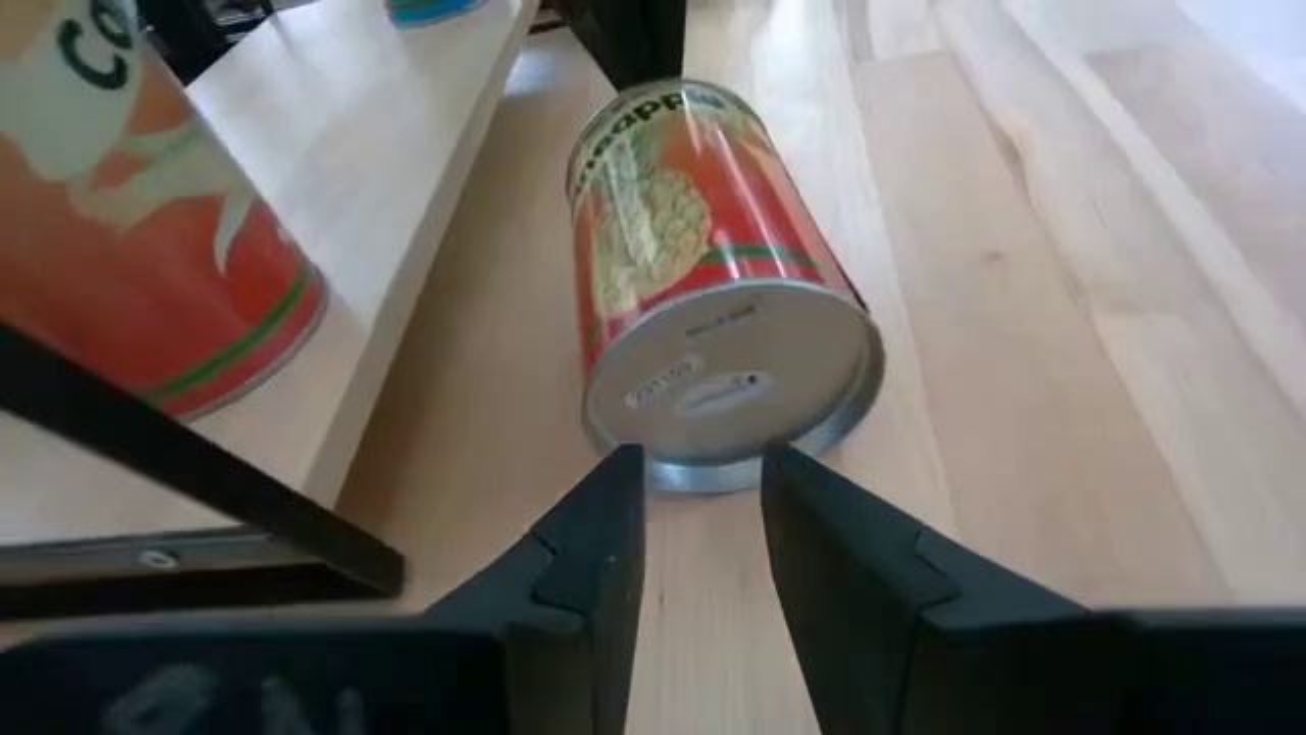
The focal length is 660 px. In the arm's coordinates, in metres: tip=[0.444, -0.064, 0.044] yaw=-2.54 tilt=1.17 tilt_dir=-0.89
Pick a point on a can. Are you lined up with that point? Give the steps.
Can: at (731, 350)
Spot straight below the gripper: (751, 622)
Offset right in the image ≈ 0.005 m, ignoring height (the point only appears left of the landing spot because of the viewpoint)
Offset up in the image ≈ 0.041 m
Image right, in the arm's axes = (cos(yaw), sin(yaw)) = (cos(-2.54), sin(-2.54)) = (-0.824, -0.566)
Image up, in the arm's axes = (-sin(yaw), cos(yaw)) = (0.566, -0.824)
Move = offset right × image right + offset up × image up = 0.005 × (-0.824, -0.566) + 0.041 × (0.566, -0.824) = (0.019, -0.037) m
New position = tip + move = (0.444, -0.064) + (0.019, -0.037) = (0.463, -0.101) m
Length of the move = √(0.019² + (-0.037)²) = 0.042 m
Lined up (within 0.02 m)? 0.042 ≥ 0.02, so no
